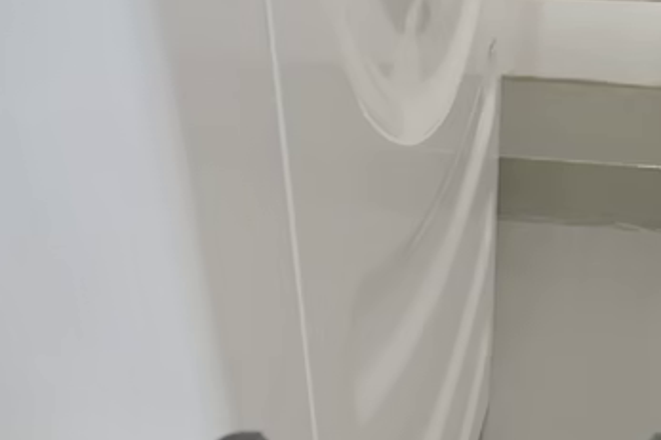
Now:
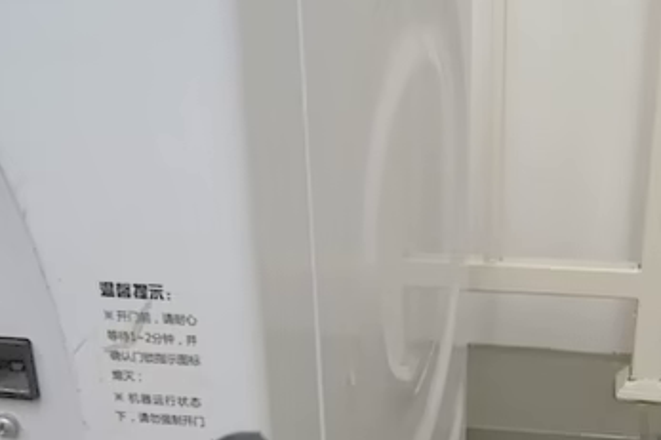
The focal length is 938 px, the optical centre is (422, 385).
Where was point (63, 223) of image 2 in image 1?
out of view
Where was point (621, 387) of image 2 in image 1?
out of view
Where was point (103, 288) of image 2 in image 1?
out of view
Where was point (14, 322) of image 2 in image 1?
out of view
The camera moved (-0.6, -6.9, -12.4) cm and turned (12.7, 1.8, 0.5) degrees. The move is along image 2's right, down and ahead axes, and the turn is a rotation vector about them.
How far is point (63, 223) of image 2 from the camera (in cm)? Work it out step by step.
Match in image 1: out of view, so can't triangulate
Depth by eye: about 26.8 cm
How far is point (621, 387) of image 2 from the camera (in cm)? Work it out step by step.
Match in image 1: out of view, so can't triangulate
Depth by eye: about 123.6 cm
